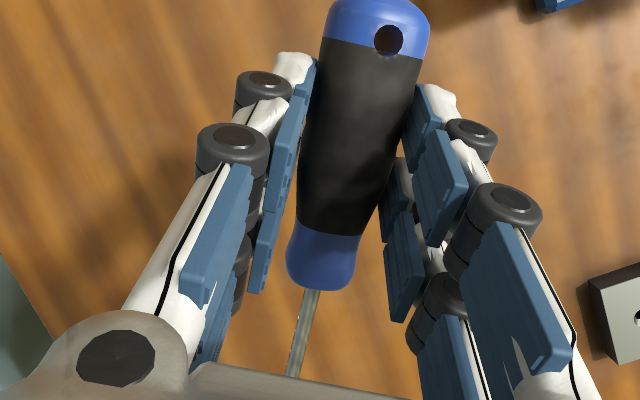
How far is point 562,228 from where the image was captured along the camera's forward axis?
0.402 m

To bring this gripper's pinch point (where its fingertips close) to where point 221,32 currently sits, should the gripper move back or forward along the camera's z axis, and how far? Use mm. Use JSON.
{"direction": "forward", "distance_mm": 208}

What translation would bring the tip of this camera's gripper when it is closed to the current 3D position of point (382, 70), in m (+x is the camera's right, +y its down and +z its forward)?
(0.009, -0.027, -0.009)

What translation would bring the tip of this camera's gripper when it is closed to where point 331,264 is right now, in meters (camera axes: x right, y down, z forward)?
(-0.005, 0.035, 0.015)

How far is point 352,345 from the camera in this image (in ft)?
1.411

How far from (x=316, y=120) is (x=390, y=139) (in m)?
0.024

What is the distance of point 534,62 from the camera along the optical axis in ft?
1.197

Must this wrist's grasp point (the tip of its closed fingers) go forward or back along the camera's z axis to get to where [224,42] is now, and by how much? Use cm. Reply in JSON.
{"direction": "forward", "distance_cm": 21.0}

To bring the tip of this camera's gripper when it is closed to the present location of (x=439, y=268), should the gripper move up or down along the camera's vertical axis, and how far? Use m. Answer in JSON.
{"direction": "down", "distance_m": 0.030}

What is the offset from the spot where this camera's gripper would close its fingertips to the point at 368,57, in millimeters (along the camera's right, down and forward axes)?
(5, -30, -11)

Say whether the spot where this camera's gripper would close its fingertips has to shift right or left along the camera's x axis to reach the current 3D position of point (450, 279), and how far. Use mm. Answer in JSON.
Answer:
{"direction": "right", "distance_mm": 24}

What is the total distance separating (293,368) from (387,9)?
137mm

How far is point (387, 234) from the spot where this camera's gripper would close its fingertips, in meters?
0.028

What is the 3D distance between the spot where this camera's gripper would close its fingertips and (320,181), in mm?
11

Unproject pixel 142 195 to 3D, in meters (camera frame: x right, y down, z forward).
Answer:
(-0.148, -0.004, 0.389)

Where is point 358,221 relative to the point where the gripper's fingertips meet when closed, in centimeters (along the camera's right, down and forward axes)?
(0.4, 1.9, 1.1)

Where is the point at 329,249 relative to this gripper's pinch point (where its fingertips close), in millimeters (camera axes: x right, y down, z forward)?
(-6, 29, 13)

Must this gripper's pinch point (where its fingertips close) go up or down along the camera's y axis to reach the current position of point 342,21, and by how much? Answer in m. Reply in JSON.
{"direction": "up", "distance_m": 0.040}

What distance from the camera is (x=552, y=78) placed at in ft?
1.208
